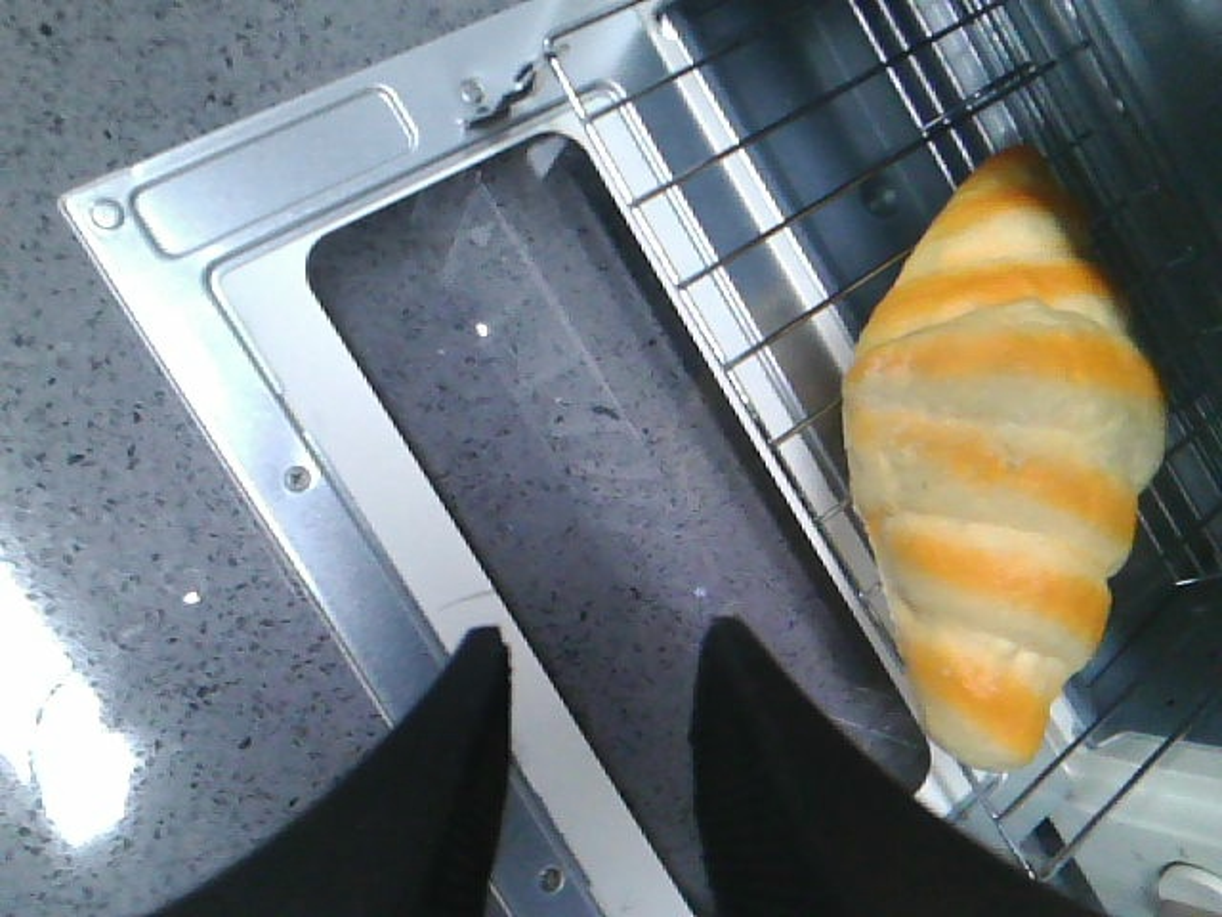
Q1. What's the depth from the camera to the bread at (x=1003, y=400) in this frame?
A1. Its depth is about 211 mm.

